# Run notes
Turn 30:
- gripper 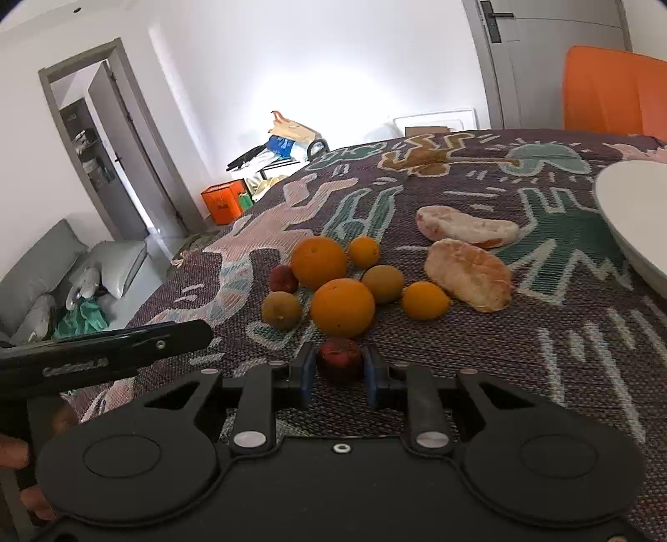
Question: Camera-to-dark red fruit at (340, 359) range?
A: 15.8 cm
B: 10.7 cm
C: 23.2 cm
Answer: A: 15.8 cm

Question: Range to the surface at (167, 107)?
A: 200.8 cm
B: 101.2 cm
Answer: A: 200.8 cm

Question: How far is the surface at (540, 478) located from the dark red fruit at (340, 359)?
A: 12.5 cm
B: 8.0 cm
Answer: A: 12.5 cm

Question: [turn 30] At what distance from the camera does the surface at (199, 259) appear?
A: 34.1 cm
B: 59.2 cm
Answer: A: 34.1 cm

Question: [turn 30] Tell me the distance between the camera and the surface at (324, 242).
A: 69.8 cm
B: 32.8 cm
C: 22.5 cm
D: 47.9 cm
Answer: C: 22.5 cm

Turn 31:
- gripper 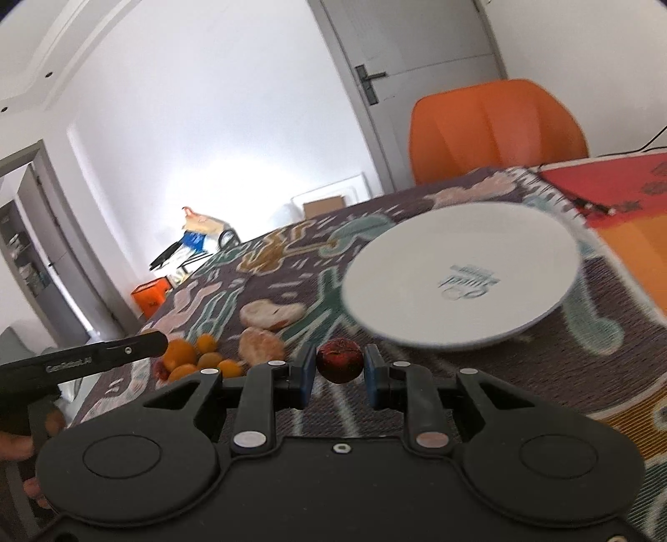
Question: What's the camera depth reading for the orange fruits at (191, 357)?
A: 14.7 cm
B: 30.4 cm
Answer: B: 30.4 cm

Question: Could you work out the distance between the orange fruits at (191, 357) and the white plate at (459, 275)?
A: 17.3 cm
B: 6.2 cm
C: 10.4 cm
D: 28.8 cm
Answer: D: 28.8 cm

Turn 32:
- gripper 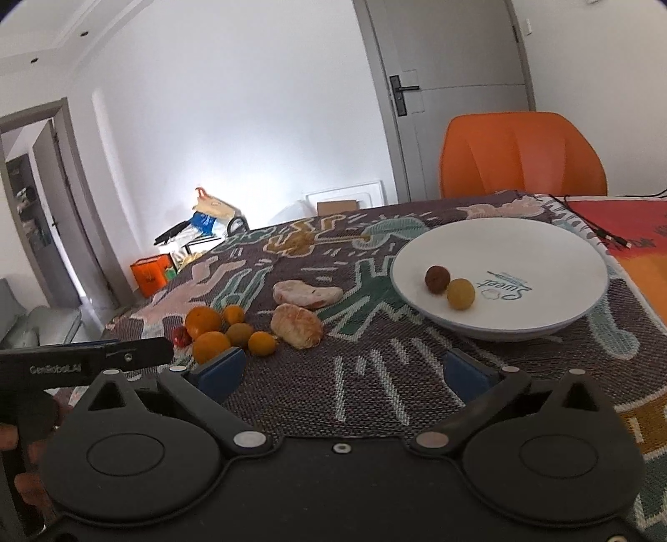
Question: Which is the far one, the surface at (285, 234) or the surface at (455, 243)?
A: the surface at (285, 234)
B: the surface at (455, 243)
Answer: A: the surface at (285, 234)

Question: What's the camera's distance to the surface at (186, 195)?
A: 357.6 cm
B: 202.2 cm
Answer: B: 202.2 cm

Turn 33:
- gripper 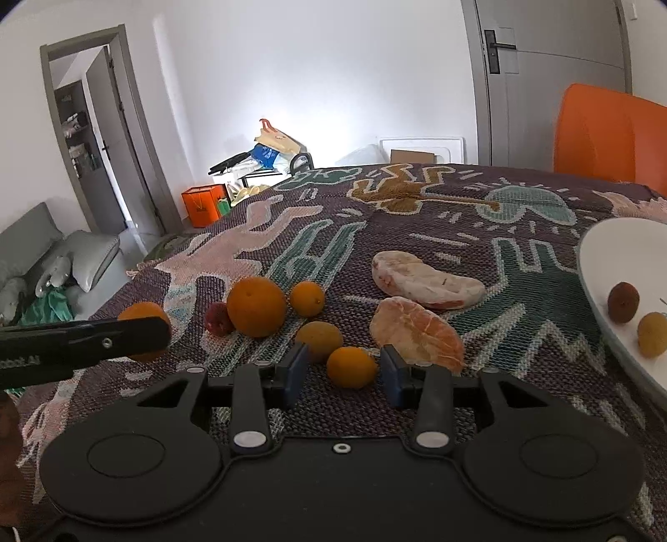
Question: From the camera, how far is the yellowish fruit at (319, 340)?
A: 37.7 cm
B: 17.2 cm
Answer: B: 17.2 cm

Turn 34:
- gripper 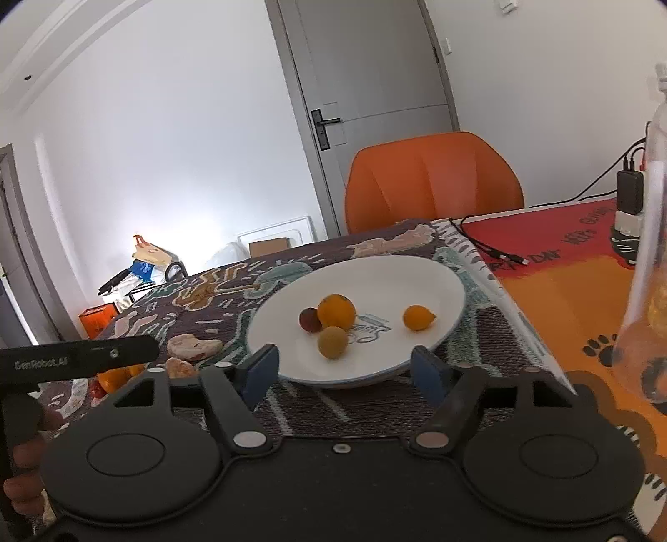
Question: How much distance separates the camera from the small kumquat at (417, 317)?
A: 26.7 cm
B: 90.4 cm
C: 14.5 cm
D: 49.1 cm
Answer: A: 26.7 cm

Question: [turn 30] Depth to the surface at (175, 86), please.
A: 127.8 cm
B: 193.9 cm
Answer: B: 193.9 cm

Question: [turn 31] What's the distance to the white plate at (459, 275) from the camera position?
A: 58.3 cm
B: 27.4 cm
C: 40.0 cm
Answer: B: 27.4 cm

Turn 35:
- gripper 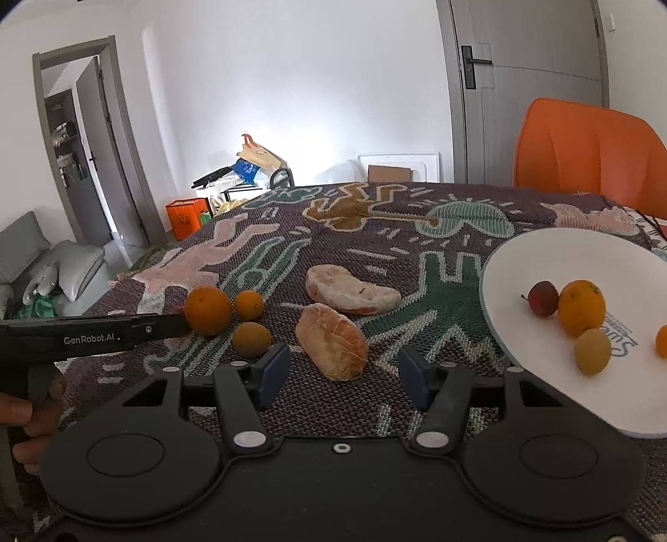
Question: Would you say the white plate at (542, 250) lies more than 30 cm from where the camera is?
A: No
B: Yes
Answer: A: No

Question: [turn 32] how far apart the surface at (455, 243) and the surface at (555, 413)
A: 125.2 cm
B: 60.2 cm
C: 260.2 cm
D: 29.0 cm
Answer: D: 29.0 cm

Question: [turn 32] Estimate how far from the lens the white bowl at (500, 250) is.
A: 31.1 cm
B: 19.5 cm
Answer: A: 31.1 cm

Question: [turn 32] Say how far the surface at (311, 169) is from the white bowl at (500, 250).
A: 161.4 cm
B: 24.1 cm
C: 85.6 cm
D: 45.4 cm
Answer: A: 161.4 cm

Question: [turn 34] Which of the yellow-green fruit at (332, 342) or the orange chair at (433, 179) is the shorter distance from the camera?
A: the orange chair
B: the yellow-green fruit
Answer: B: the yellow-green fruit

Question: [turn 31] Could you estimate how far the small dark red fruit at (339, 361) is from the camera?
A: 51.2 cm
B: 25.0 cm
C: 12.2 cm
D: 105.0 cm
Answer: C: 12.2 cm

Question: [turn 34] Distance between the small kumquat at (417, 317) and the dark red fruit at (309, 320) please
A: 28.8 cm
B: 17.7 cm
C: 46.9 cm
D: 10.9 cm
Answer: D: 10.9 cm

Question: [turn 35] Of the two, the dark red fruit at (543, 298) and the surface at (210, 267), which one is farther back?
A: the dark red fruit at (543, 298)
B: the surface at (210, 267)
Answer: B: the surface at (210, 267)

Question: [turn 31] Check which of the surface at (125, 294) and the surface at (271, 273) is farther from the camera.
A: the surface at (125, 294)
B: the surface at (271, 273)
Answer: A: the surface at (125, 294)

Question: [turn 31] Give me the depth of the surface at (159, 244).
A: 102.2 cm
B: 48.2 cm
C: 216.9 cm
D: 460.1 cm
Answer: C: 216.9 cm

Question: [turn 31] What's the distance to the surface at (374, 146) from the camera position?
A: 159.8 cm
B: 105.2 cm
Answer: A: 159.8 cm

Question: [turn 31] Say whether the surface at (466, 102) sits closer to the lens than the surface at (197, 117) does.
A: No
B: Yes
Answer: B: Yes

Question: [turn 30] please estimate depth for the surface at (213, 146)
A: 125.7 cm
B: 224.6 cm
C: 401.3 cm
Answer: B: 224.6 cm

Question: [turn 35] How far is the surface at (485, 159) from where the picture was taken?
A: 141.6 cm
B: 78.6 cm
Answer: A: 141.6 cm

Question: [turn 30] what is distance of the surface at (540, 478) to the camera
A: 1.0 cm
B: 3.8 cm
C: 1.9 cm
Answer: B: 3.8 cm

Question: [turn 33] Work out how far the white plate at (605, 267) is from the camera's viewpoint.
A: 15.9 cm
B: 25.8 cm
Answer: A: 15.9 cm

